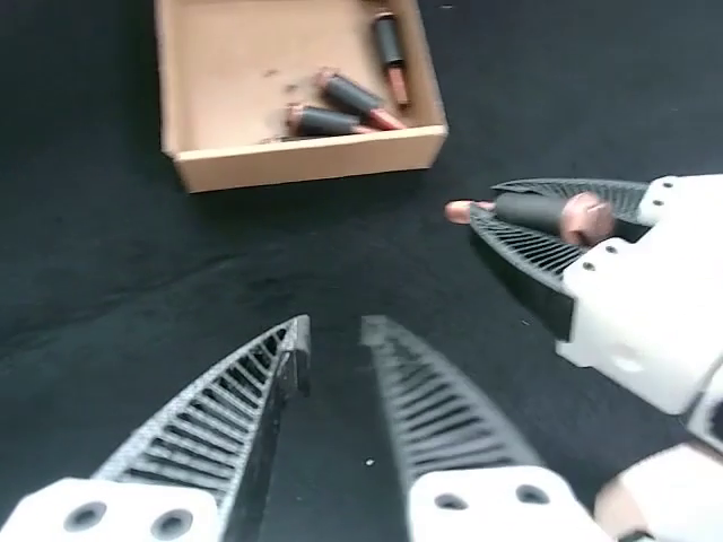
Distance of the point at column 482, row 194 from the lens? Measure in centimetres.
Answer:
Estimated at 34.1 centimeters.
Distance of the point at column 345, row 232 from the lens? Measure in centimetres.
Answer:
Estimated at 31.5 centimeters.
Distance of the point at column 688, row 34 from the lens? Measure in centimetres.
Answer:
Estimated at 43.6 centimeters.
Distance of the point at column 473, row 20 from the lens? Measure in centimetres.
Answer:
Estimated at 40.2 centimeters.
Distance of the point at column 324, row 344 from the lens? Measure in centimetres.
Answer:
Estimated at 28.7 centimeters.
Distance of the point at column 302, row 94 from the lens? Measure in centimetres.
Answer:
Estimated at 34.8 centimeters.
